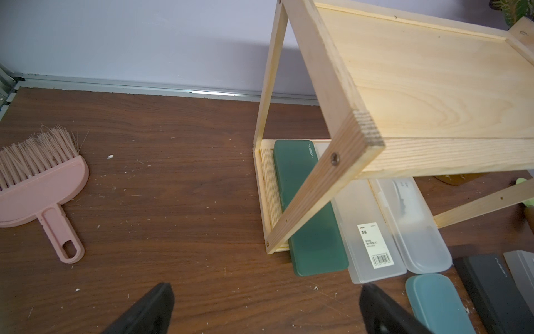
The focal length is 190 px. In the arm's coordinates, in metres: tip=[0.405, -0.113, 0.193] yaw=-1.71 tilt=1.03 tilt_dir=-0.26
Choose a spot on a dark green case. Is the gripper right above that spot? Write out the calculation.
Dark green case: pixel (316, 242)
Where the gripper would land: (240, 293)
Gap right in the picture: about 0.093 m
Gap up in the picture: about 0.053 m
Picture right, in the arm's axes = (cos(yaw), sin(yaw)) = (cos(-1.71), sin(-1.71)) = (-0.139, -0.990)
Picture up, in the arm's axes = (-sin(yaw), cos(yaw)) = (0.990, -0.139)
Move = gap right * picture right + gap up * picture up = 0.093 * (-0.139, -0.990) + 0.053 * (0.990, -0.139) = (0.040, -0.099) m
New position = tip + move = (0.405, -0.113) + (0.040, -0.099) = (0.445, -0.212) m
Distance to move = sqrt(0.040^2 + (-0.099)^2) = 0.107 m
Lined up (within 0.02 m)? 0.107 >= 0.02, so no
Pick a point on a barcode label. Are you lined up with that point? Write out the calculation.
Barcode label: pixel (379, 253)
Where the gripper would land: (240, 293)
Gap right in the picture: about 0.183 m
Gap up in the picture: about 0.044 m
Picture right, in the arm's axes = (cos(yaw), sin(yaw)) = (cos(-1.71), sin(-1.71)) = (-0.139, -0.990)
Picture up, in the arm's axes = (-sin(yaw), cos(yaw)) = (0.990, -0.139)
Move = gap right * picture right + gap up * picture up = 0.183 * (-0.139, -0.990) + 0.044 * (0.990, -0.139) = (0.018, -0.187) m
New position = tip + move = (0.405, -0.113) + (0.018, -0.187) = (0.423, -0.300) m
Distance to move = sqrt(0.018^2 + (-0.187)^2) = 0.188 m
Lined up (within 0.02 m)? 0.188 >= 0.02, so no
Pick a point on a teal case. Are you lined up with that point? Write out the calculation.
Teal case: pixel (438, 307)
Where the gripper would land: (240, 293)
Gap right in the picture: about 0.287 m
Gap up in the picture: about -0.018 m
Picture right, in the arm's axes = (cos(yaw), sin(yaw)) = (cos(-1.71), sin(-1.71)) = (-0.139, -0.990)
Picture up, in the arm's axes = (-sin(yaw), cos(yaw)) = (0.990, -0.139)
Move = gap right * picture right + gap up * picture up = 0.287 * (-0.139, -0.990) + (-0.018) * (0.990, -0.139) = (-0.058, -0.282) m
New position = tip + move = (0.405, -0.113) + (-0.058, -0.282) = (0.347, -0.395) m
Distance to move = sqrt((-0.058)^2 + (-0.282)^2) = 0.288 m
Lined up (within 0.02 m)? 0.288 >= 0.02, so no
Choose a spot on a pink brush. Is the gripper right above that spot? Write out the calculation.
Pink brush: pixel (47, 157)
Where the gripper would land: (240, 293)
Gap right in the picture: about -0.290 m
Gap up in the picture: about 0.160 m
Picture right, in the arm's axes = (cos(yaw), sin(yaw)) = (cos(-1.71), sin(-1.71)) = (-0.139, -0.990)
Picture up, in the arm's axes = (-sin(yaw), cos(yaw)) = (0.990, -0.139)
Move = gap right * picture right + gap up * picture up = -0.290 * (-0.139, -0.990) + 0.160 * (0.990, -0.139) = (0.199, 0.265) m
New position = tip + move = (0.405, -0.113) + (0.199, 0.265) = (0.604, 0.152) m
Distance to move = sqrt(0.199^2 + 0.265^2) = 0.331 m
Lined up (within 0.02 m)? 0.331 >= 0.02, so no
